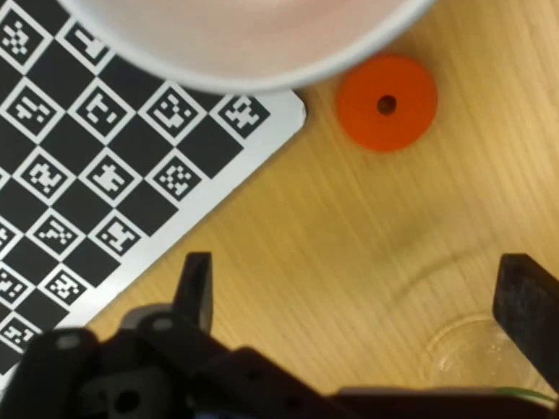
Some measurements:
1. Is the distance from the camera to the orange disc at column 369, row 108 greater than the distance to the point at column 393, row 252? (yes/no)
No
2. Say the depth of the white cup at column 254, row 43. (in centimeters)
11.7 cm
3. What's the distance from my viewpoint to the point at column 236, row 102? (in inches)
8.0 in
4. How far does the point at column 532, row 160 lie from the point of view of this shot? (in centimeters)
21.3 cm
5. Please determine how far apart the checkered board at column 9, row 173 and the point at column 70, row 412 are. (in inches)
6.2 in
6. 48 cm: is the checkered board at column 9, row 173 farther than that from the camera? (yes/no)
No
